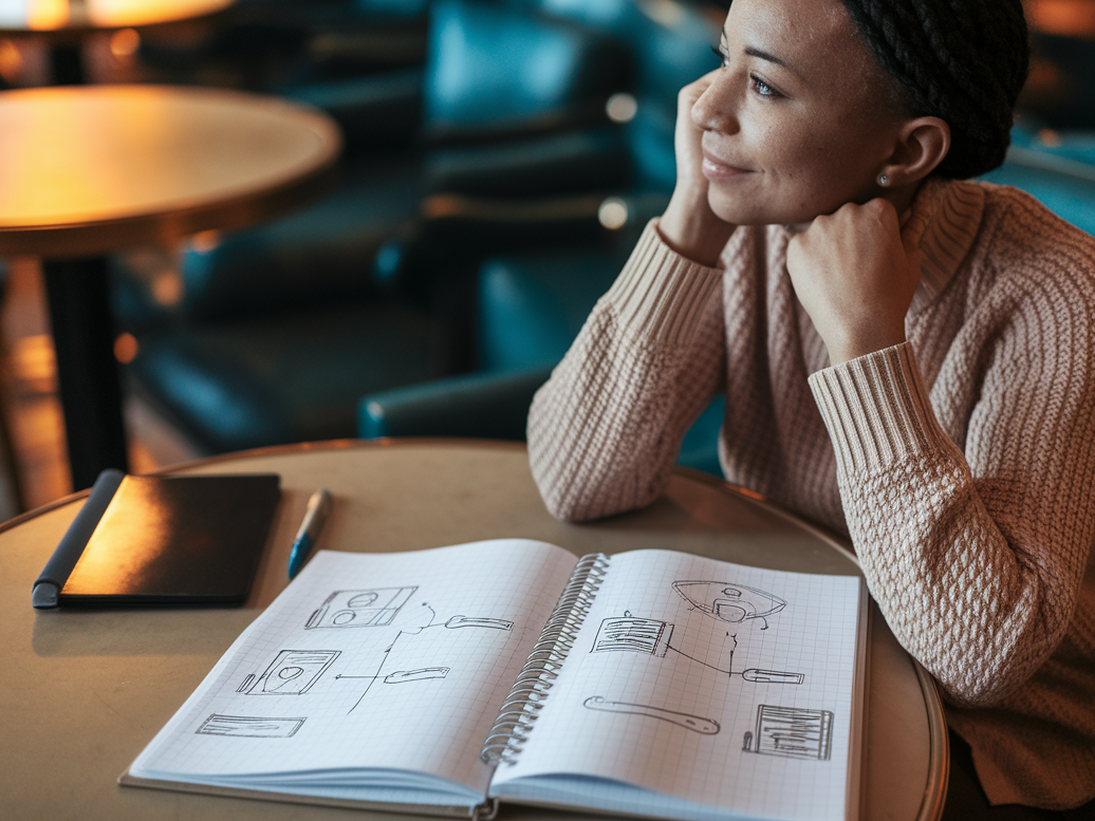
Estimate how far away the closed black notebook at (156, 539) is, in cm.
87.8
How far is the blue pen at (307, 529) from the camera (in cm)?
91.3
